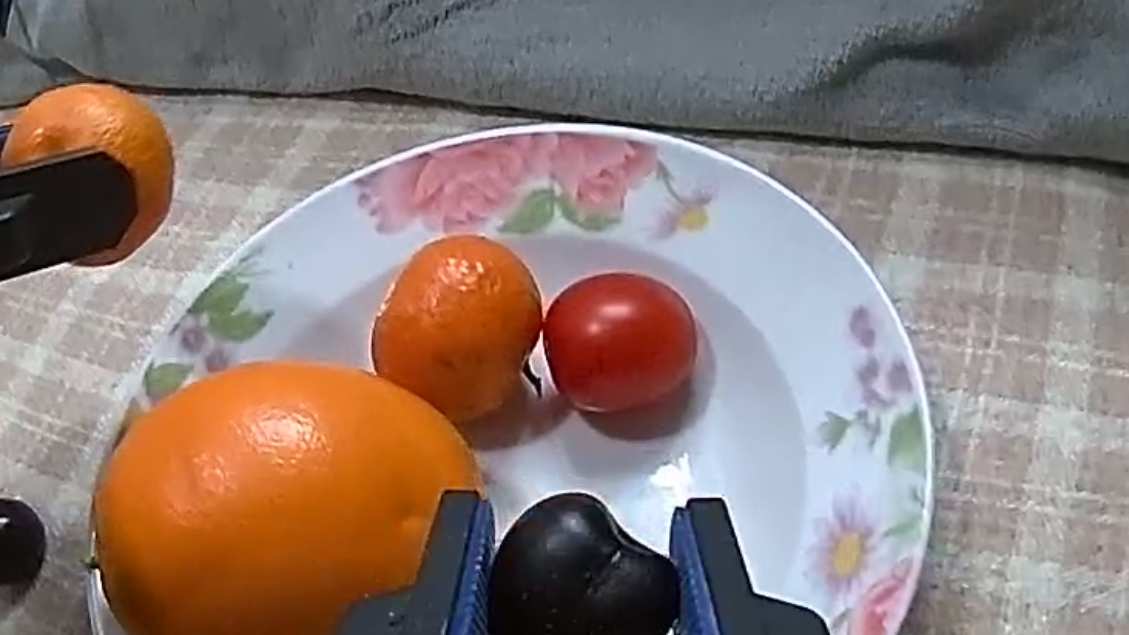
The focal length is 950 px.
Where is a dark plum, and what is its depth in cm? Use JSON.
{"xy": [577, 586], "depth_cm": 10.7}
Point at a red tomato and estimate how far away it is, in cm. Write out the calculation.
Position in the image: (619, 339)
Opposite edges: (545, 356), (699, 333)
Apparent size = sqrt((699 - 545)^2 + (356 - 333)^2) = 156 px
Actual size ≈ 3.3 cm
Depth = focal length * actual size / apparent size = 950 * 3.3 / 156 = 20.1 cm
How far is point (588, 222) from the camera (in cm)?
23.1
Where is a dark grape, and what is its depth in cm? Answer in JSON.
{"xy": [5, 540], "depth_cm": 21.5}
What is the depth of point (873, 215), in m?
0.243
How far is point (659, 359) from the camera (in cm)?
19.8
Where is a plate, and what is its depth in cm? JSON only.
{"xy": [807, 298], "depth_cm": 19.7}
